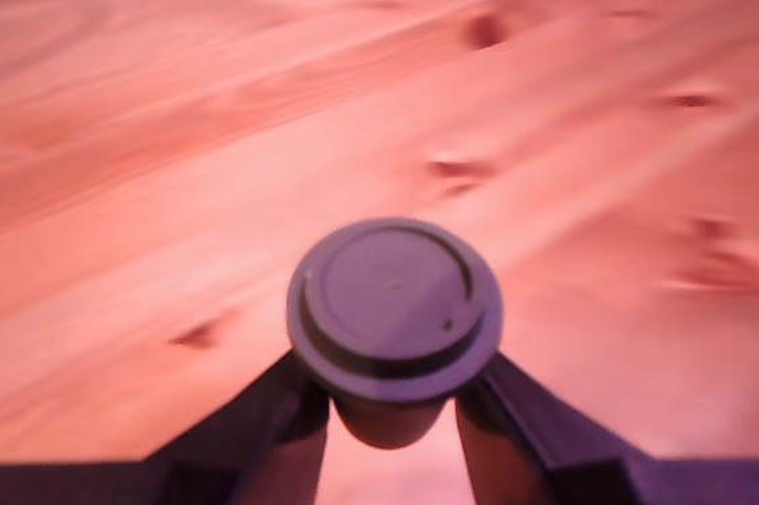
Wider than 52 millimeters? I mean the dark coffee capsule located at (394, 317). no
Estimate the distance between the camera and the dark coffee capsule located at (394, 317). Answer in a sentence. From the viewpoint of this photo, the dark coffee capsule located at (394, 317) is 87 millimeters away.
